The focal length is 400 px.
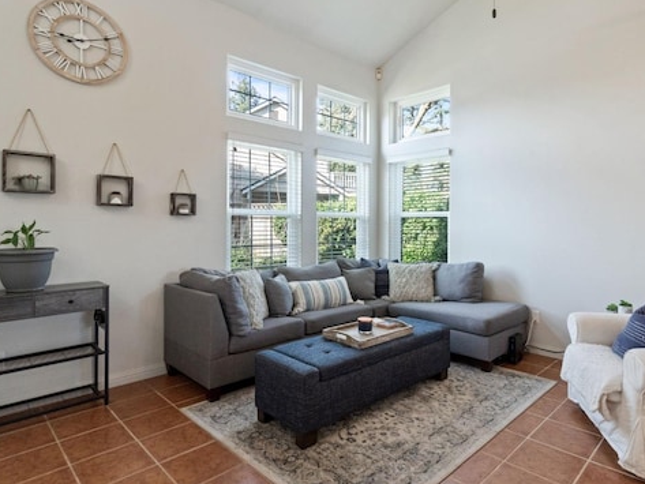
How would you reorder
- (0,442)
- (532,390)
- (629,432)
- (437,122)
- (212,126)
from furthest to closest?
(437,122)
(212,126)
(532,390)
(0,442)
(629,432)

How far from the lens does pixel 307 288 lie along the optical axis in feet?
12.4

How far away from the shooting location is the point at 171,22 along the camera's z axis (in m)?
3.43

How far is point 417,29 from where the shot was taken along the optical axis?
4.63 meters

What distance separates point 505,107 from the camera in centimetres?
396

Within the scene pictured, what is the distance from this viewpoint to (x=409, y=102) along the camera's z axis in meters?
4.99

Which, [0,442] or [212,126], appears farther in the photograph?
[212,126]

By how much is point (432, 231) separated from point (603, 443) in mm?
2867

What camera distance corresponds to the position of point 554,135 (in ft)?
11.9

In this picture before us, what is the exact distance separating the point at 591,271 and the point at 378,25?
133 inches

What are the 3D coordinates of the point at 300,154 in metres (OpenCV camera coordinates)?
(-0.22, -0.96, 4.42)

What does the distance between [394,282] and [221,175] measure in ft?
6.86

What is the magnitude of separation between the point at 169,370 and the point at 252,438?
1.37 meters

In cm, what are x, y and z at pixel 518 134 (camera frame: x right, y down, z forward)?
(198, -108, 387)

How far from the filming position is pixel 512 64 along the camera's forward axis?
153 inches

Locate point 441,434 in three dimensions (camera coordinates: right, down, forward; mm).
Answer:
(725, 1159, 2417)

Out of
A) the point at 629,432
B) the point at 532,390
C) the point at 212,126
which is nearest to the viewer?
the point at 629,432

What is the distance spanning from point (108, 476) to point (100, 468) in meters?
0.11

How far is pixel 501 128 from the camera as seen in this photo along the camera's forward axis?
13.1ft

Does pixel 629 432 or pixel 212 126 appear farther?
pixel 212 126

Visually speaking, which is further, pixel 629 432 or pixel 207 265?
pixel 207 265

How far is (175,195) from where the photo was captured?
3.52 meters

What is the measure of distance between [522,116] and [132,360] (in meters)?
4.17
